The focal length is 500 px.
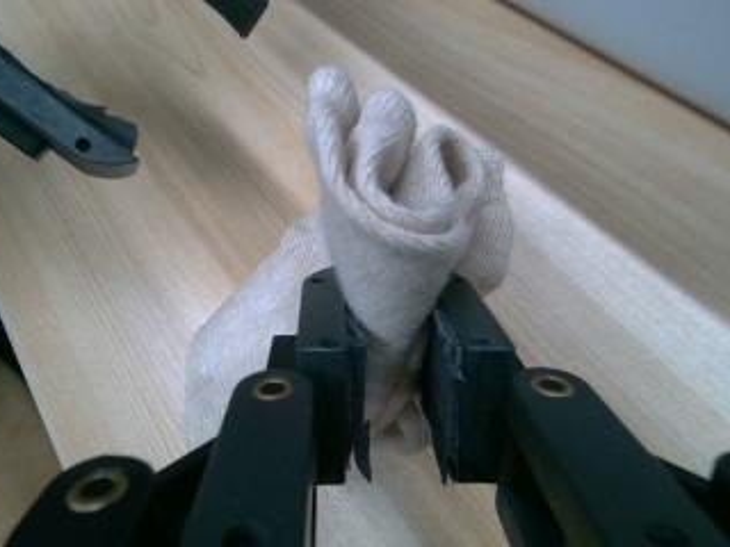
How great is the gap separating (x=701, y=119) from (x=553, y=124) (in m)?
0.040

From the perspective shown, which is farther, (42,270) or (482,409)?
(42,270)

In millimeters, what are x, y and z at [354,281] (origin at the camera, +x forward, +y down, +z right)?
(83, 1, -2)

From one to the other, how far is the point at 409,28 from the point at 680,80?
3.65 inches

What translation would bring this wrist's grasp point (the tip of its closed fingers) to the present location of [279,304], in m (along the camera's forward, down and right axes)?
(-0.014, 0.000, -0.020)

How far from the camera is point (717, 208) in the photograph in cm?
13.9

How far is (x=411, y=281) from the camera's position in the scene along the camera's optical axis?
3.19 inches

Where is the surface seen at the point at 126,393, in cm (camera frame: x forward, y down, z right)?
(16.2, 4.0, -8.0)

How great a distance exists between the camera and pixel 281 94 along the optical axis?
0.192m

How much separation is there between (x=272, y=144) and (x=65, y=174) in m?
0.097

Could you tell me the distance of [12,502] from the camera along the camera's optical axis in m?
0.182

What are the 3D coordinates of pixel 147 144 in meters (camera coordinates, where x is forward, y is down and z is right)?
(0.200, -0.053, -0.090)

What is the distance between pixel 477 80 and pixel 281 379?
141mm

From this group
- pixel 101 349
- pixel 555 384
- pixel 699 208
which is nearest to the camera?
pixel 555 384

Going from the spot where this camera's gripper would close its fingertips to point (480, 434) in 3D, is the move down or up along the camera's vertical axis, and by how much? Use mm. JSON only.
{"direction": "down", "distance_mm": 18}

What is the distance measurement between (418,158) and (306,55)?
133 millimetres

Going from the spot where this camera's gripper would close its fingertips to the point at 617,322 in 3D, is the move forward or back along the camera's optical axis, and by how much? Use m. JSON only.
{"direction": "forward", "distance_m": 0.022}

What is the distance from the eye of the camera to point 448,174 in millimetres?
86

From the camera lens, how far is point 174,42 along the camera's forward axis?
0.716 feet

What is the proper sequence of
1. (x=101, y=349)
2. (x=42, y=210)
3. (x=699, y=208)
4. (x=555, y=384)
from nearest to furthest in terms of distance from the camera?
(x=555, y=384) < (x=699, y=208) < (x=101, y=349) < (x=42, y=210)

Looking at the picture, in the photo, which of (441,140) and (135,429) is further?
(135,429)

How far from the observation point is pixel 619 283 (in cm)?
13.8

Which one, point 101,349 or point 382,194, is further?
point 101,349

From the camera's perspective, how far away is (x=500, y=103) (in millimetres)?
166

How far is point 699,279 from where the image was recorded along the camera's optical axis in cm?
13.4

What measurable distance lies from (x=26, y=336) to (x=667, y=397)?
21.1 centimetres

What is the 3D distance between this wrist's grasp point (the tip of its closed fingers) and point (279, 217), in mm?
72
